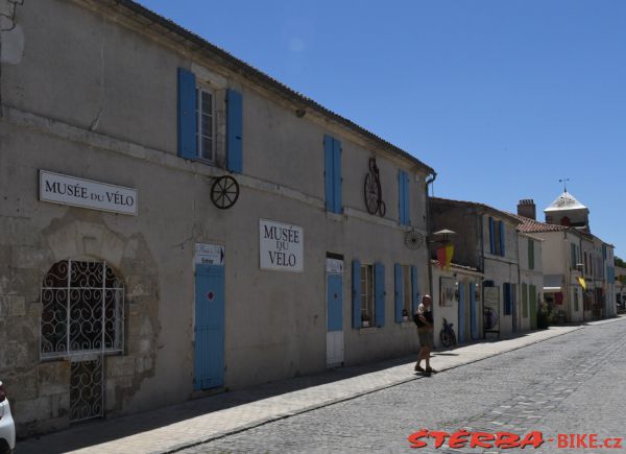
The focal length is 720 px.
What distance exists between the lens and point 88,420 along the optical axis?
8.89 meters

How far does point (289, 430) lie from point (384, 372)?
6.66 metres

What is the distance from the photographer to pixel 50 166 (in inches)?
332

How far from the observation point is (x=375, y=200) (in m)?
17.9

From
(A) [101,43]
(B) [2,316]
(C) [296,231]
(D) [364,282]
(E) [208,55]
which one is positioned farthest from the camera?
(D) [364,282]

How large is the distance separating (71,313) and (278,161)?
574cm

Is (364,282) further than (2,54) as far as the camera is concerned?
Yes

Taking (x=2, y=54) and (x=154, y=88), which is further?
(x=154, y=88)

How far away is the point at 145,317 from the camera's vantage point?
9.83 m

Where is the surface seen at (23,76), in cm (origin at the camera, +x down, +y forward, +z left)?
(-170, 814, 328)

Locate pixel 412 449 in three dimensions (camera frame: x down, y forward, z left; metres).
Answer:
(2.19, 7.06, -0.98)

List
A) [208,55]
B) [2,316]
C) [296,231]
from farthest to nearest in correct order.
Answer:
[296,231] > [208,55] > [2,316]

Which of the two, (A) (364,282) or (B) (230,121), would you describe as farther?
(A) (364,282)

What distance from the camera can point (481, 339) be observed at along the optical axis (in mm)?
25641

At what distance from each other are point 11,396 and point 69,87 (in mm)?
3700

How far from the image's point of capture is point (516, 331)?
31438mm

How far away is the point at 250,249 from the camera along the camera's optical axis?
12438 millimetres

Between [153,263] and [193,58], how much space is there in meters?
3.32

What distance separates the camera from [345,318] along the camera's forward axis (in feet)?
51.9

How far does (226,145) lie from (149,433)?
524 centimetres

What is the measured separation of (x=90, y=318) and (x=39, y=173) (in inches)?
78.2

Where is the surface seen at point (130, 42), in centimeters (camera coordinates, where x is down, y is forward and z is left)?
(-255, 989, 251)

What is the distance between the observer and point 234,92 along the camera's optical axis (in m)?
12.1
